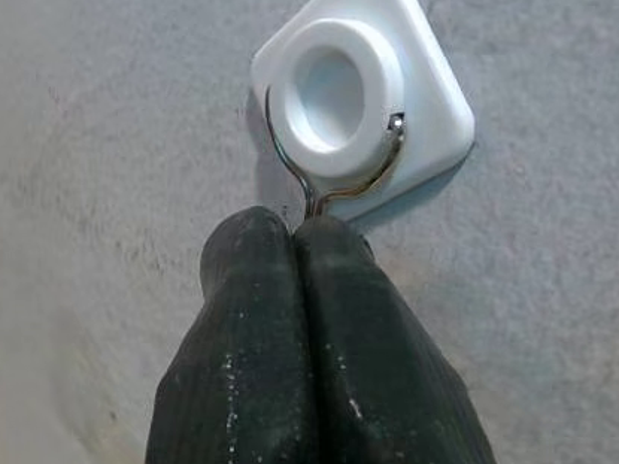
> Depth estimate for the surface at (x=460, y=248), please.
Approx. 11.0 cm
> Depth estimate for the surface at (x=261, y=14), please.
Approx. 13.1 cm
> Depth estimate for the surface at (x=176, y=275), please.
Approx. 17.3 cm
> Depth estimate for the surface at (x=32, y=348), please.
Approx. 25.3 cm
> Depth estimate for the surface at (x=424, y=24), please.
Approx. 10.4 cm
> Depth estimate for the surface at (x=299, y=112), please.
Approx. 12.1 cm
